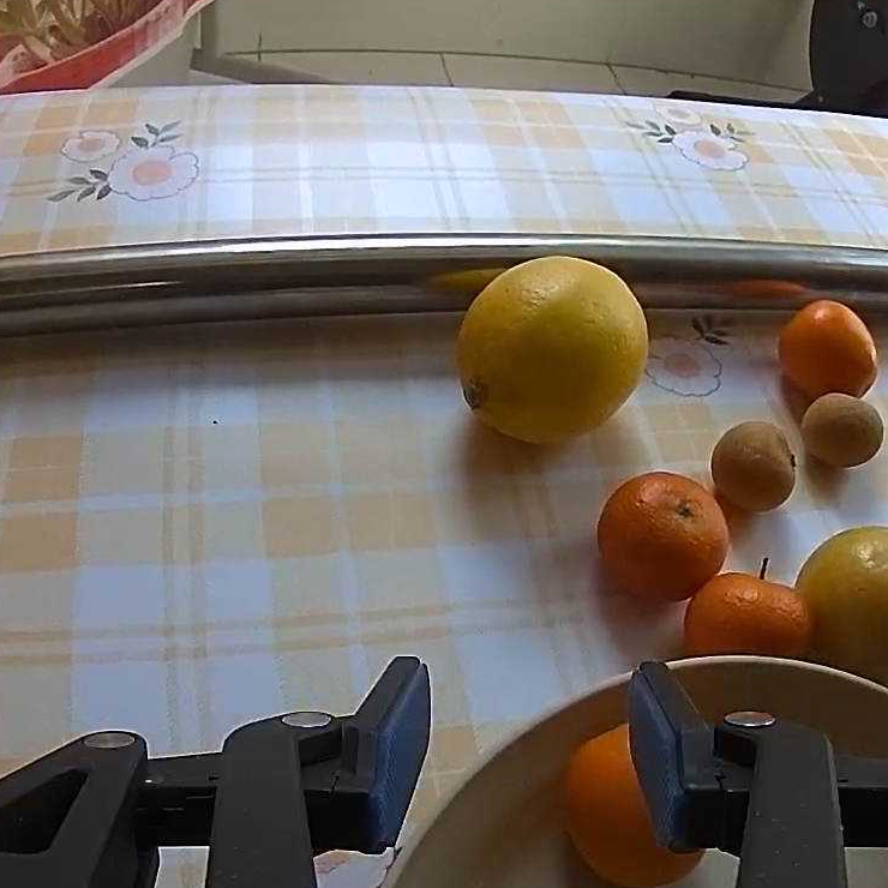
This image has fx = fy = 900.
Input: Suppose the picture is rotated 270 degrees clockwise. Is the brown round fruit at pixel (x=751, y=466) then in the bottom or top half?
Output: top
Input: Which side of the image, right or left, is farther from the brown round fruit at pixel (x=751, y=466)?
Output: left
